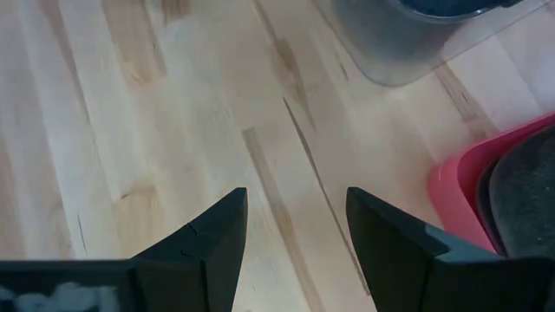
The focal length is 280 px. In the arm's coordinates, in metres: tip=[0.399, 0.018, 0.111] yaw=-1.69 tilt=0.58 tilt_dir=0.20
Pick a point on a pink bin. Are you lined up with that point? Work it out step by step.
Pink bin: pixel (451, 195)
Going straight down, the gripper lands at: (320, 207)
Offset right in the picture ≈ 0.080 m
Offset up in the picture ≈ 0.007 m
Picture right, in the arm's axes = (cos(yaw), sin(yaw)) = (cos(-1.69), sin(-1.69)) = (-0.119, -0.993)
Picture up, in the arm's axes = (-sin(yaw), cos(yaw)) = (0.993, -0.119)
Move = offset right × picture right + offset up × picture up = 0.080 × (-0.119, -0.993) + 0.007 × (0.993, -0.119) = (-0.003, -0.080) m
New position = tip + move = (0.399, 0.018) + (-0.003, -0.080) = (0.396, -0.062) m
Distance to move = √((-0.003)² + (-0.080)²) = 0.080 m
Lined up (within 0.02 m)? 0.080 ≥ 0.02, so no
